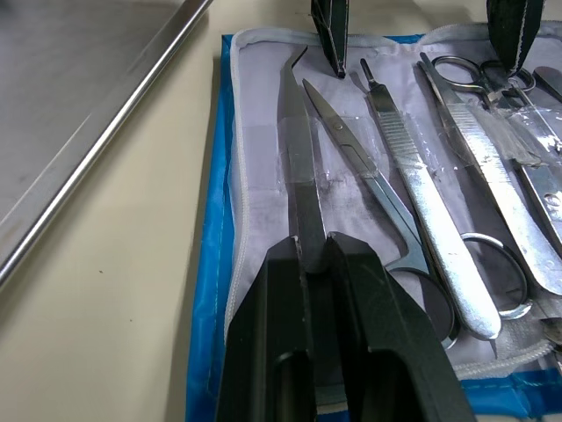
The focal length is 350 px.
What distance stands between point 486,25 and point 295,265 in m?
0.170

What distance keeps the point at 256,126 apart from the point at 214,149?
0.065 feet

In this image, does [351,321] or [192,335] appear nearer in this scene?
[351,321]

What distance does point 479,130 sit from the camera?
12.6cm

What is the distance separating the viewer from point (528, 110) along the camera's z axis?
0.134 m

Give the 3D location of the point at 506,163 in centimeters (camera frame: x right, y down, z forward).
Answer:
(7.6, -1.6, 11.5)

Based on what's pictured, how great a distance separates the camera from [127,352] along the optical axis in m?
0.091

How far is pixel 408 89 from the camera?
14.8 cm

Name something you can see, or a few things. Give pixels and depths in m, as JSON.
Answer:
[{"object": "curved-tip forceps", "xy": [295, 149], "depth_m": 0.124}]

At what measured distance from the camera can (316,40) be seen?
0.548 ft

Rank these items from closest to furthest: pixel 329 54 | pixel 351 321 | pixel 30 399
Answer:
1. pixel 351 321
2. pixel 30 399
3. pixel 329 54

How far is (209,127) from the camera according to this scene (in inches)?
5.47

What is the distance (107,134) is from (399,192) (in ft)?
0.327

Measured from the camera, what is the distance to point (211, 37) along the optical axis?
18.0cm

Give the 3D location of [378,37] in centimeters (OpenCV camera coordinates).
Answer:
(4.8, -8.5, 17.0)

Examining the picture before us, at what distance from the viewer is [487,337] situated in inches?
3.27

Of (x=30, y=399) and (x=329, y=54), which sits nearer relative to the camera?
(x=30, y=399)

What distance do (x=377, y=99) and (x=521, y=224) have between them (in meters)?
0.072
